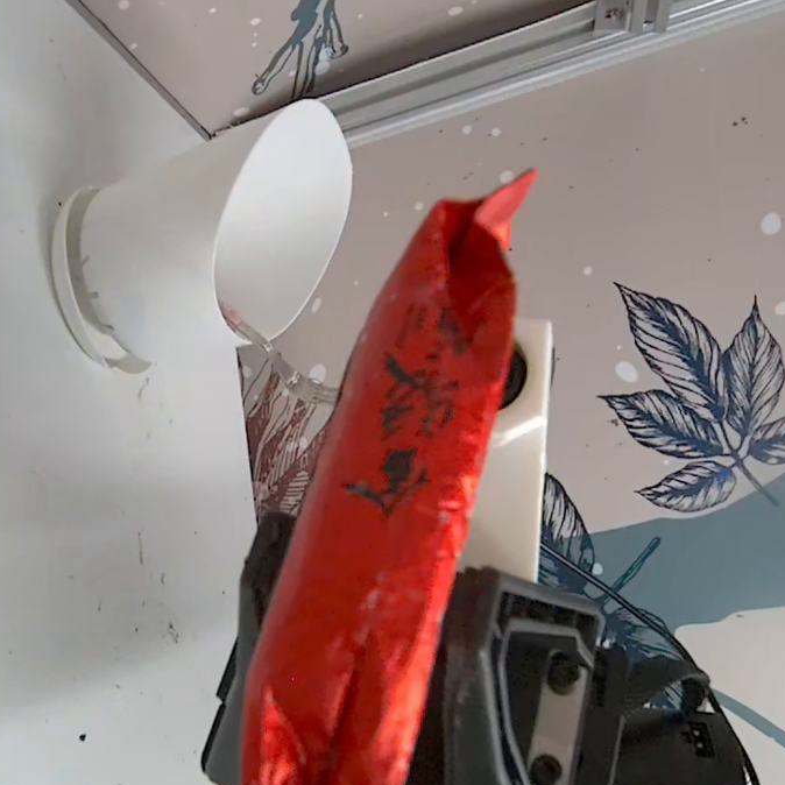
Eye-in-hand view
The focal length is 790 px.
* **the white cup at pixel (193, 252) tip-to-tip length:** 8 inches
